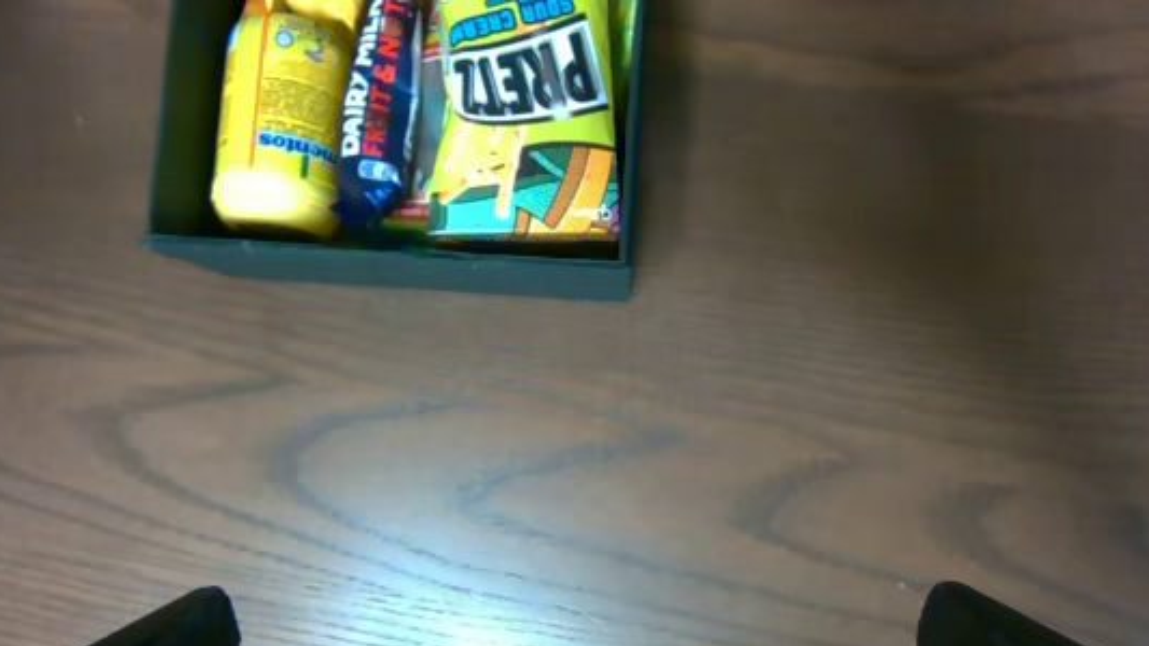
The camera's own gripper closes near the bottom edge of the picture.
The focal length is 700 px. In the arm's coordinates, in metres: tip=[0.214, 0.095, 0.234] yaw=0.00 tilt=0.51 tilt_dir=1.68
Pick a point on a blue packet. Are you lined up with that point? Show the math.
Blue packet: pixel (384, 78)
Going straight down, the gripper lands at: (602, 498)
Offset right in the image ≈ -0.094 m
Offset up in the image ≈ 0.186 m
Image right, in the arm's axes = (cos(yaw), sin(yaw)) = (cos(0.00), sin(0.00)) = (1.000, 0.000)
Image up, in the arm's axes = (-sin(yaw), cos(yaw)) = (0.000, 1.000)
Move = offset right × image right + offset up × image up = -0.094 × (1.000, 0.000) + 0.186 × (0.000, 1.000) = (-0.094, 0.186) m
New position = tip + move = (0.214, 0.095) + (-0.094, 0.186) = (0.120, 0.281) m
Length of the move = √((-0.094)² + 0.186²) = 0.208 m
Lined up (within 0.02 m)? 0.208 ≥ 0.02, so no
